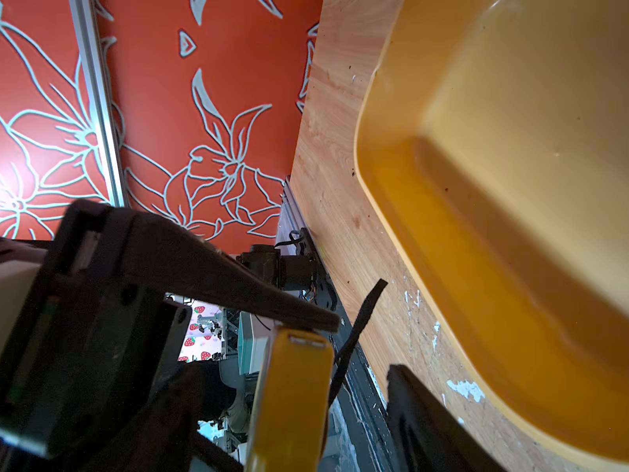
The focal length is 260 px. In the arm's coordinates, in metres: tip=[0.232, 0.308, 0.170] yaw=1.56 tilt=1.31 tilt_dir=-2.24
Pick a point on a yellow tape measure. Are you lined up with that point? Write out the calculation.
Yellow tape measure: at (288, 401)
Spot straight below the gripper: (300, 381)
Offset right in the image ≈ 0.008 m, ignoring height (the point only appears left of the landing spot because of the viewpoint)
Offset up in the image ≈ -0.003 m
Image right, in the arm's axes = (cos(yaw), sin(yaw)) = (cos(1.56), sin(1.56)) = (0.011, 1.000)
Image up, in the arm's axes = (-sin(yaw), cos(yaw)) = (-1.000, 0.011)
Move = offset right × image right + offset up × image up = 0.008 × (0.011, 1.000) + (-0.003) × (-1.000, 0.011) = (0.003, 0.008) m
Target = tip + move = (0.232, 0.308) + (0.003, 0.008) = (0.235, 0.316) m
Distance to move = √(0.003² + 0.008²) = 0.009 m
Lined up (within 0.02 m)? 0.009 < 0.02, so yes
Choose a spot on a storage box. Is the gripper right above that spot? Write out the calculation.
Storage box: at (418, 229)
Spot straight below the gripper: (300, 381)
Offset right in the image ≈ -0.062 m, ignoring height (the point only appears right of the landing spot because of the viewpoint)
Offset up in the image ≈ 0.068 m
Image right, in the arm's axes = (cos(yaw), sin(yaw)) = (cos(1.56), sin(1.56)) = (0.011, 1.000)
Image up, in the arm's axes = (-sin(yaw), cos(yaw)) = (-1.000, 0.011)
Move = offset right × image right + offset up × image up = -0.062 × (0.011, 1.000) + 0.068 × (-1.000, 0.011) = (-0.069, -0.061) m
Target = tip + move = (0.232, 0.308) + (-0.069, -0.061) = (0.163, 0.247) m
Distance to move = √((-0.069)² + (-0.061)²) = 0.092 m
Lined up (within 0.02 m)? 0.092 ≥ 0.02, so no
